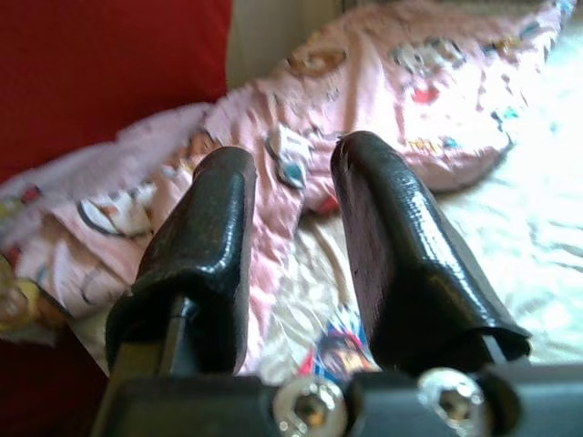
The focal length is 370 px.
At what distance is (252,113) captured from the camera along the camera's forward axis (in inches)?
31.89

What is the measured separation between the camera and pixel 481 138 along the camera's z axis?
63.7 centimetres

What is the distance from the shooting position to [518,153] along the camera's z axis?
646 mm

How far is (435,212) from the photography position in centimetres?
7.3

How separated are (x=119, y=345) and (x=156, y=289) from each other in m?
0.013

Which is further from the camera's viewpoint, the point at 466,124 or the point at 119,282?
the point at 466,124

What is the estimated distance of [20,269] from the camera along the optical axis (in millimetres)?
512

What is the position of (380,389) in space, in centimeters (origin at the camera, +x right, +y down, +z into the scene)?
(1.5, 2.8, 5.8)

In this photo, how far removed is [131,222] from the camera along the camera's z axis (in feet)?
1.788

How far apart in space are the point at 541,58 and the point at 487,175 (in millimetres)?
440

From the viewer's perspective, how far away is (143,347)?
0.232 feet

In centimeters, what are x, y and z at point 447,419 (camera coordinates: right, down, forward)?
(2.6, 3.3, 5.9)

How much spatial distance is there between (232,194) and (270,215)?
1.468 ft

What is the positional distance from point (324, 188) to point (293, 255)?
0.115m

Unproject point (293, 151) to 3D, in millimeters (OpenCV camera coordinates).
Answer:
(7, -96, 558)

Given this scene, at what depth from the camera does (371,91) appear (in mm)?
806

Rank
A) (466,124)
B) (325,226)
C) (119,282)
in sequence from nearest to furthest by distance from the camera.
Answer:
(119,282) → (325,226) → (466,124)

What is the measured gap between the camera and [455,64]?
88.2 cm

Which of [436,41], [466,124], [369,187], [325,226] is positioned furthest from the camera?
[436,41]

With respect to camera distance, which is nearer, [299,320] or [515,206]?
[299,320]

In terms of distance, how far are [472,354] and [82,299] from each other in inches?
21.08

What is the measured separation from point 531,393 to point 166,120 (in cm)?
77.7

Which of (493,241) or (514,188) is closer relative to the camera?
(493,241)
